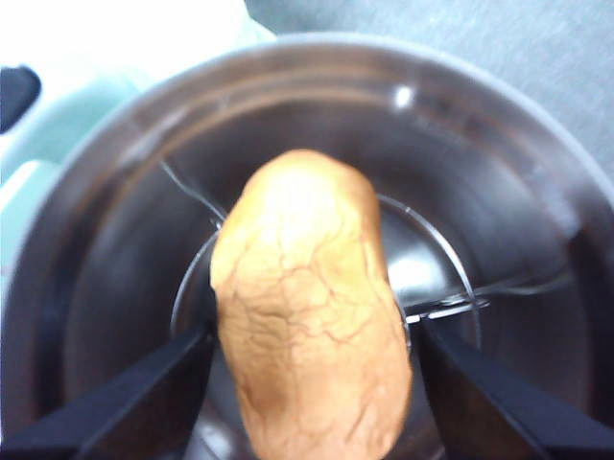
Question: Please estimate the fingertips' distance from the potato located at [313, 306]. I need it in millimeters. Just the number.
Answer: 23

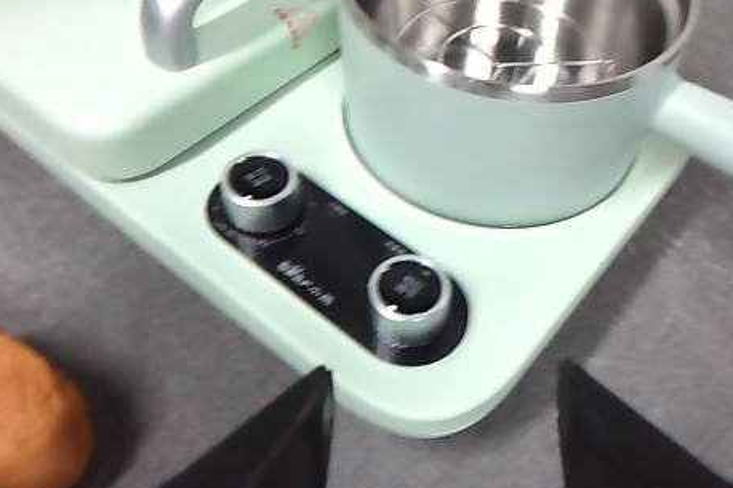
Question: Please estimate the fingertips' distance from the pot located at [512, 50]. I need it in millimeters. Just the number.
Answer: 269

